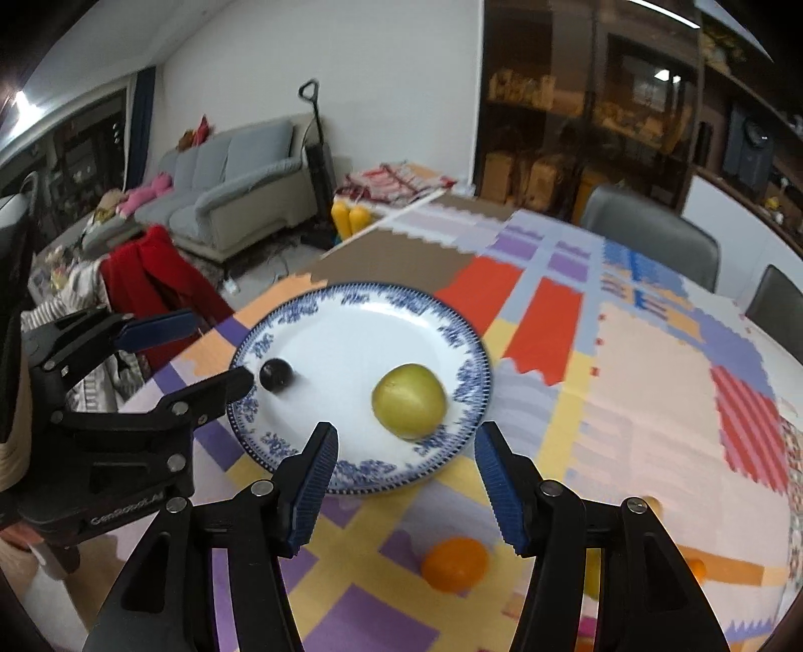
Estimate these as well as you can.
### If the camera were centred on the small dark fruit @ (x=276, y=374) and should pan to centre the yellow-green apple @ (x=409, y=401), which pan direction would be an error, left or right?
left

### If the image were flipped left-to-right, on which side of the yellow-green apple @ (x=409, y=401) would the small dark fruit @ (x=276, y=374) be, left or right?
right

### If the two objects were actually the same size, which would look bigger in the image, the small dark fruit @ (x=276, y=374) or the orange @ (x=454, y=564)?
the orange

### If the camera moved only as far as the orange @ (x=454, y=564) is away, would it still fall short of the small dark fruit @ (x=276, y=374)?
yes

